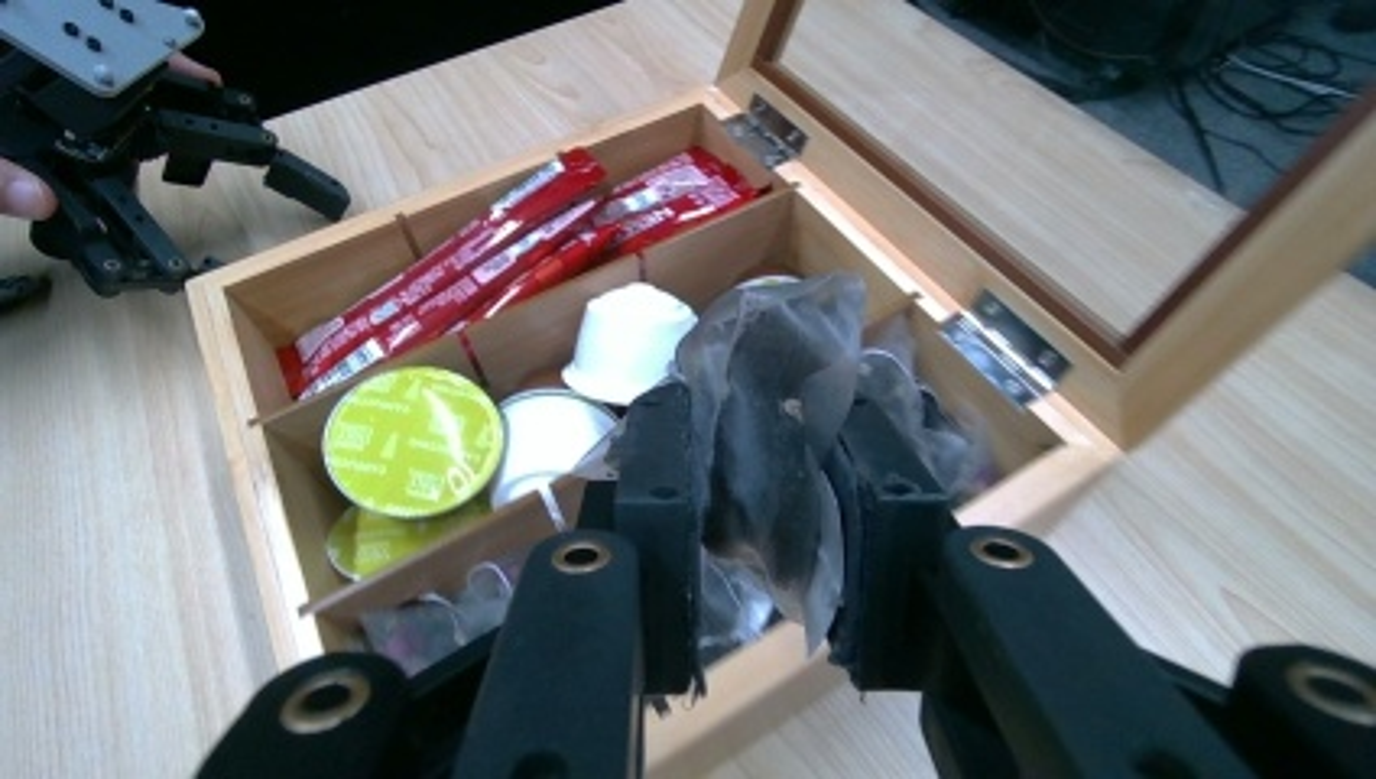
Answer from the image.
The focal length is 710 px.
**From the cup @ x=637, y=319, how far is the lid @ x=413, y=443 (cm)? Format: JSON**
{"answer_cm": 8.1}

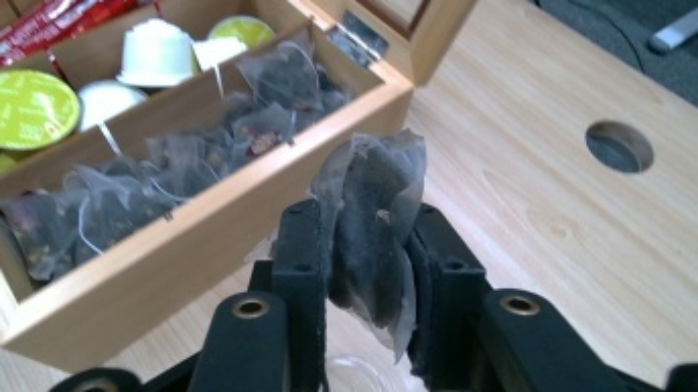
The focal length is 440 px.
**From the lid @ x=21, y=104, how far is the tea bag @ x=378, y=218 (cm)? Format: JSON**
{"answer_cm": 23.0}

